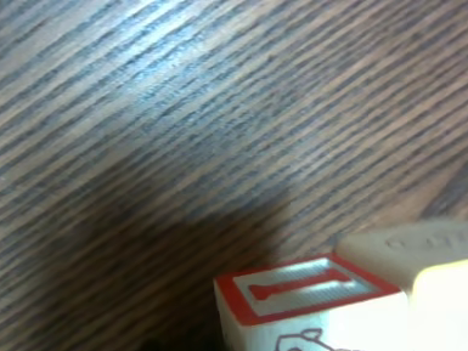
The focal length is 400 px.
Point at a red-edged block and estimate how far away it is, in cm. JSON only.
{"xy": [248, 287], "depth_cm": 8.4}
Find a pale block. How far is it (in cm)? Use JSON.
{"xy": [313, 315], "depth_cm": 6.8}
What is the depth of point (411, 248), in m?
0.082
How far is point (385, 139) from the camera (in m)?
0.092
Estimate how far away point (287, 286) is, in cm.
8.1
